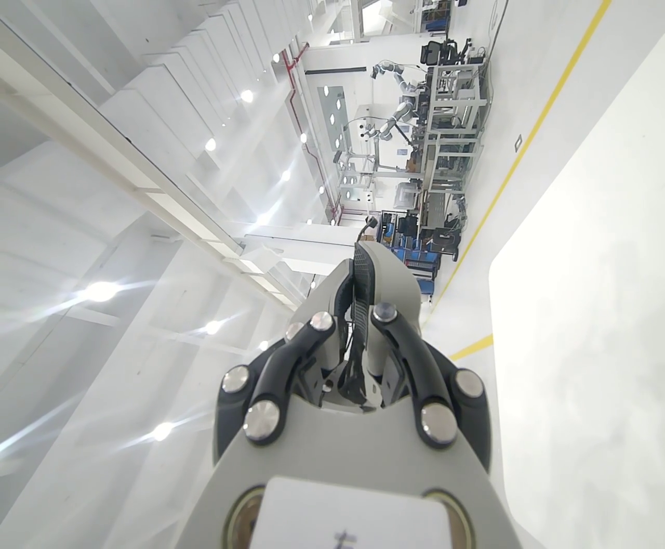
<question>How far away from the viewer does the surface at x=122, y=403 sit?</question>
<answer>I'd say 3561 mm.</answer>
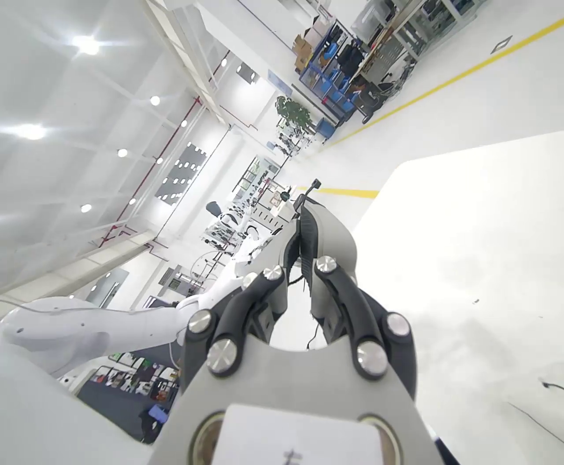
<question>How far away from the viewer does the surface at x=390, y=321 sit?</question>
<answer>I'd say 71 mm.</answer>
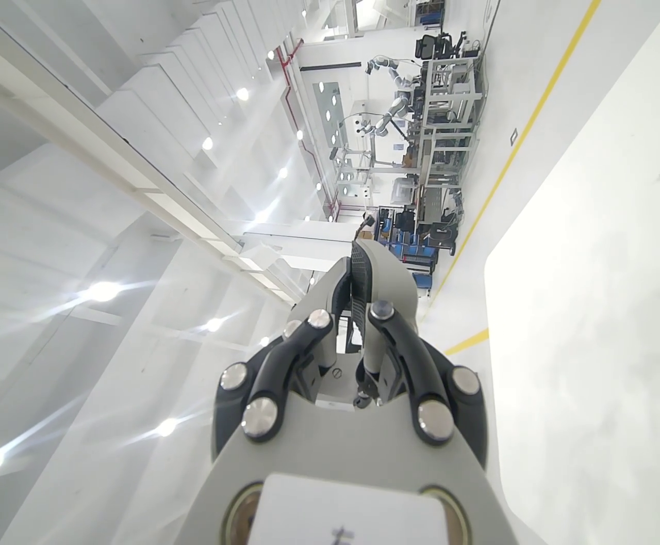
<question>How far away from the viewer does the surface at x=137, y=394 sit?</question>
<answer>I'd say 3815 mm.</answer>
